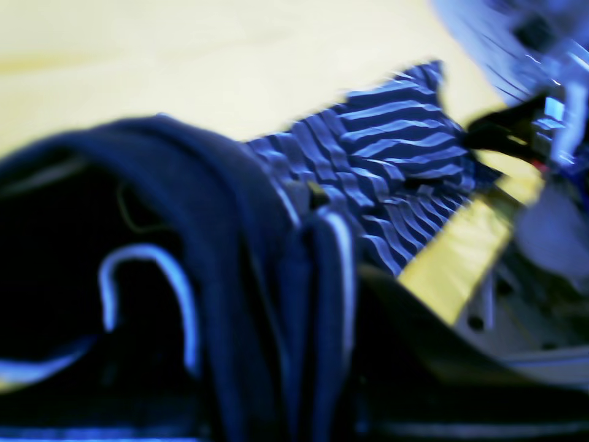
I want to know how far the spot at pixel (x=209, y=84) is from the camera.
About 29.9 cm from the camera.
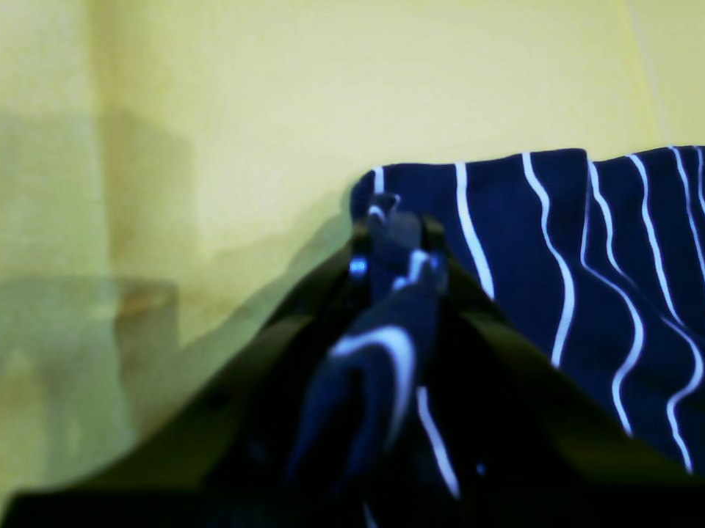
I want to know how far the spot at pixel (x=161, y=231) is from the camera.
About 11.1 cm from the camera.
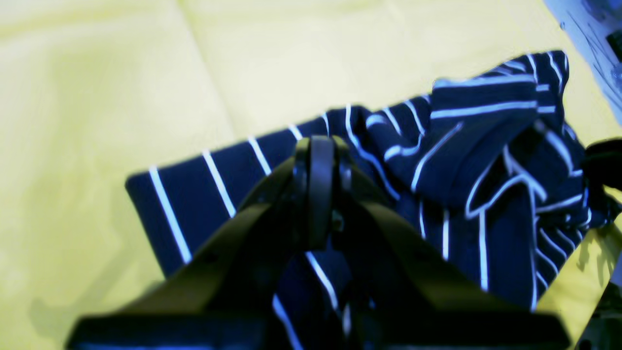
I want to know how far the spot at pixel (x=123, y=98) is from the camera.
About 15.2 cm from the camera.
